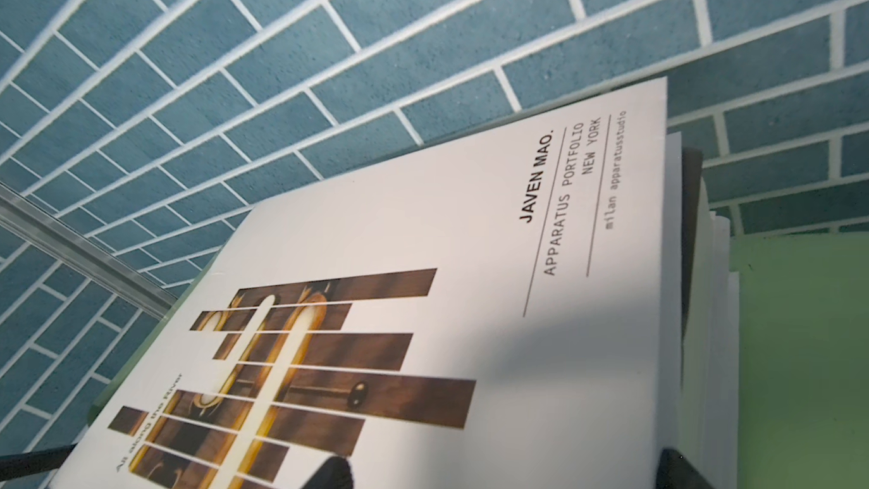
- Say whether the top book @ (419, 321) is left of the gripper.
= yes
